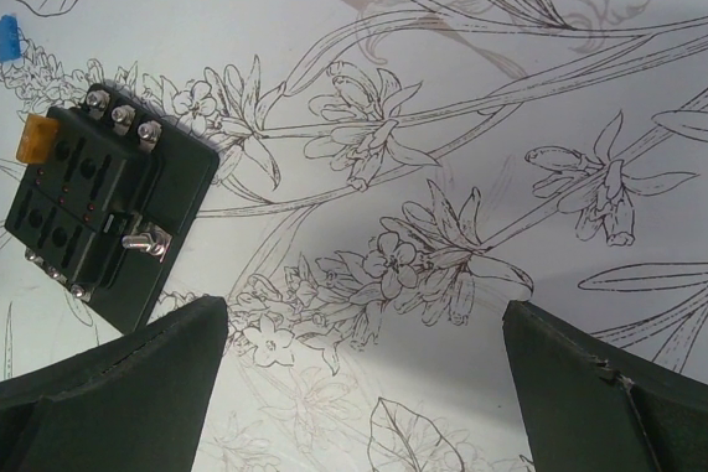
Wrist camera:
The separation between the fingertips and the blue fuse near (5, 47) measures 0.211 m.
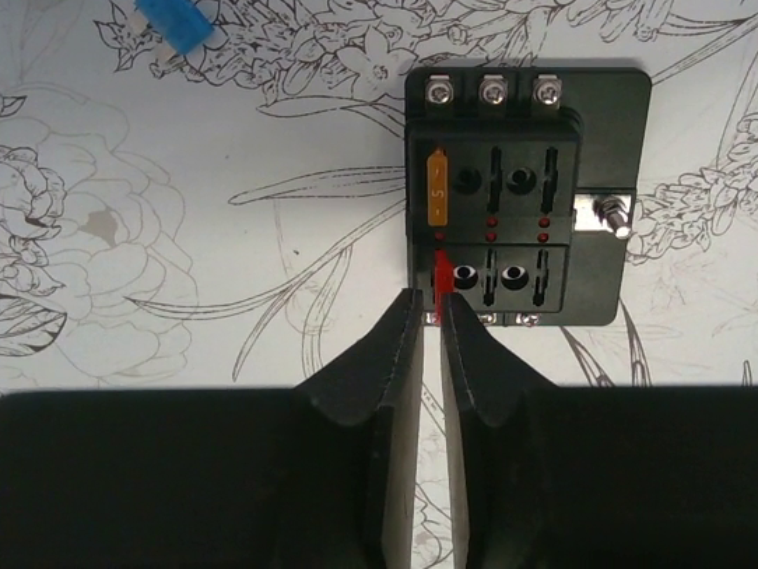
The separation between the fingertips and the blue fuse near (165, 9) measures 0.106 m.
